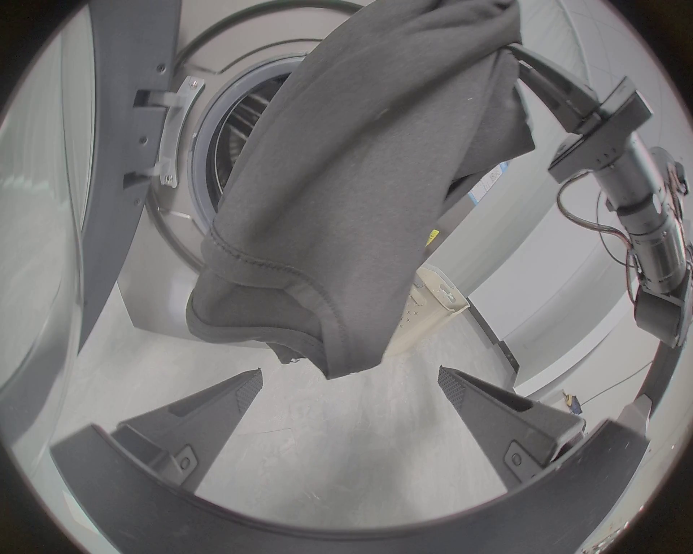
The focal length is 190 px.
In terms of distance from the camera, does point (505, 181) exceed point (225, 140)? yes
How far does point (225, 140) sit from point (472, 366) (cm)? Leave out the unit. 176.7
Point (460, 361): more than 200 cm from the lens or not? no
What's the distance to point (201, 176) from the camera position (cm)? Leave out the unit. 17.3
